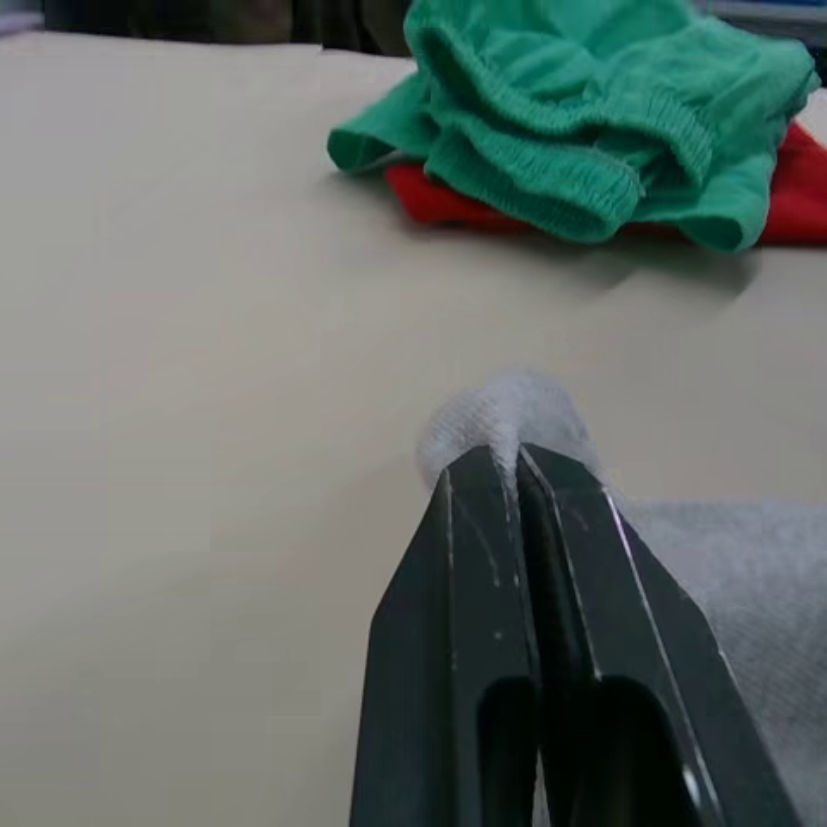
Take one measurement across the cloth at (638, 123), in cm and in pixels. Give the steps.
True size ≈ 17.1 cm
Opposite edges: (414, 54), (772, 164)
Size in the image = √((772 − 414)² + (164 − 54)²) = 375 px
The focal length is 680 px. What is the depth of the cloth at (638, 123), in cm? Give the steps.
Depth = focal length × true size / size in the image = 680 × 17.1 / 375 = 31.0 cm
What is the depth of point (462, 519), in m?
0.071
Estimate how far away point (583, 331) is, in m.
0.252
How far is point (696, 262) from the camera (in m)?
0.297
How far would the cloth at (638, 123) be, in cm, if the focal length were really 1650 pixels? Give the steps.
Depth = focal length × true size / size in the image = 1650 × 17.1 / 375 = 75.2 cm
